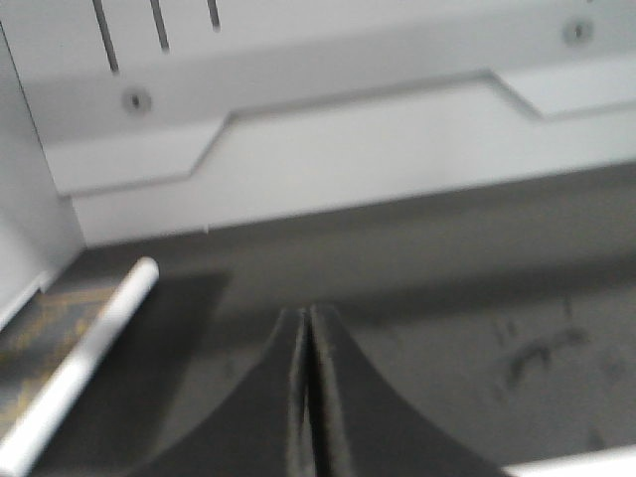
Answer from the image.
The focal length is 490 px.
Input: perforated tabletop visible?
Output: No.
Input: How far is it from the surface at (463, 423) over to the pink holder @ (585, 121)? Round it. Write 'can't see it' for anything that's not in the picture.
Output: can't see it
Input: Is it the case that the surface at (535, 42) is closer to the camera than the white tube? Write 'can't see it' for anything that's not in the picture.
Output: No.
